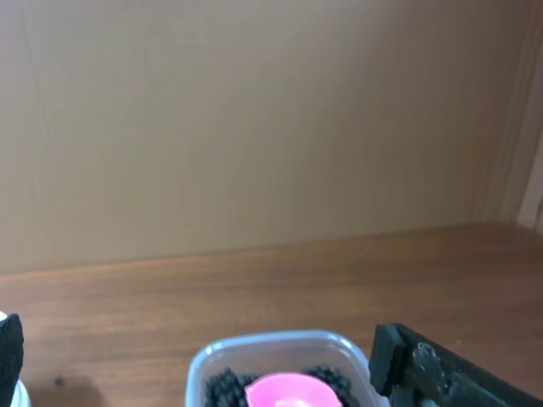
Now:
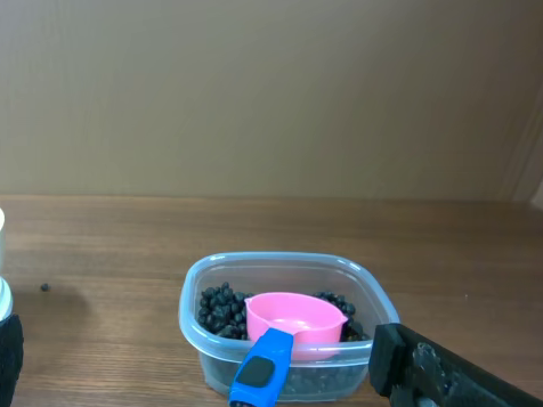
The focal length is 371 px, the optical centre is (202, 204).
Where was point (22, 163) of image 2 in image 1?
[25, 244]
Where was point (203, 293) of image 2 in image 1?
[207, 384]
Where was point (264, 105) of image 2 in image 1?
[247, 164]
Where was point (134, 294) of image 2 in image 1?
[144, 379]
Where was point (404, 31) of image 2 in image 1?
[370, 82]
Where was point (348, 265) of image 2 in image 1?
[339, 341]
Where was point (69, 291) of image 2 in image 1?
[82, 382]
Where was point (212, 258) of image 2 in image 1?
[211, 348]
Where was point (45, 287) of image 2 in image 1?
[59, 381]
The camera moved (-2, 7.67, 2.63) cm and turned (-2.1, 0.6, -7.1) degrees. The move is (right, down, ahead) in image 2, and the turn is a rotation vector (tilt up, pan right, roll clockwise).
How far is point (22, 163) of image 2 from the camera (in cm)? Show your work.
In image 1: (25, 244)
Lens distortion: small
Without the rotation = (25, 244) rotated by (2.1, -0.6, 7.1) degrees = (18, 208)
Parallax in y = 208 - 163 = 45 px
Pixels from centre = 208 - 204 = 4 px
Depth = (focal length * move down - pixels from centre * move ahead) / parallax = (371 * 7.67 - 4 * 2.63) / 45 = (2845.57 - 10.52) / 45 = 2835.05 / 45 = 63.0 cm
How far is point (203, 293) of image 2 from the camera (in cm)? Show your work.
In image 1: (207, 384)
Lens distortion: small
Without the rotation = (207, 384) rotated by (2.1, -0.6, 7.1) degrees = (182, 367)
Parallax in y = 367 - 293 = 74 px
Pixels from centre = 367 - 204 = 163 px
Depth = (focal length * move down - pixels from centre * move ahead) / parallax = (371 * 7.67 - 163 * 2.63) / 74 = (2845.57 - 428.69) / 74 = 2416.88 / 74 = 32.7 cm
